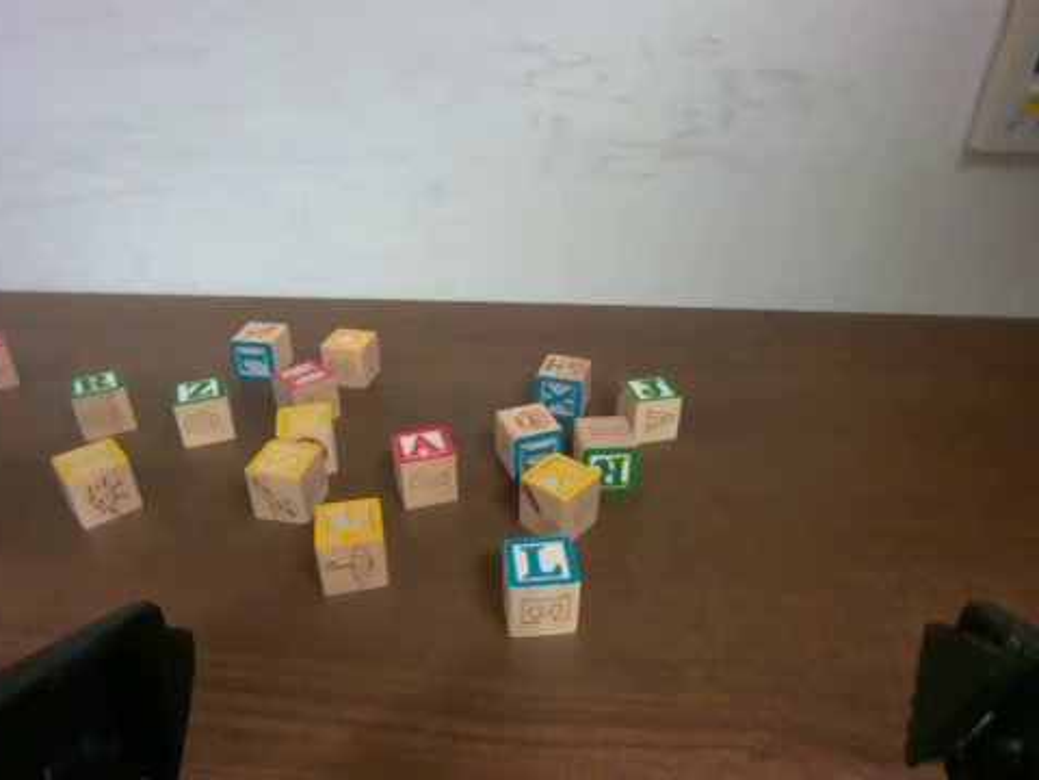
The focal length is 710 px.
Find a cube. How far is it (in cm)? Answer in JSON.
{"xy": [537, 560], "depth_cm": 30.1}
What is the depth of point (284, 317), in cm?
59.8
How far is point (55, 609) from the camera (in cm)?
31.5
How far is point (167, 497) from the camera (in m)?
0.385
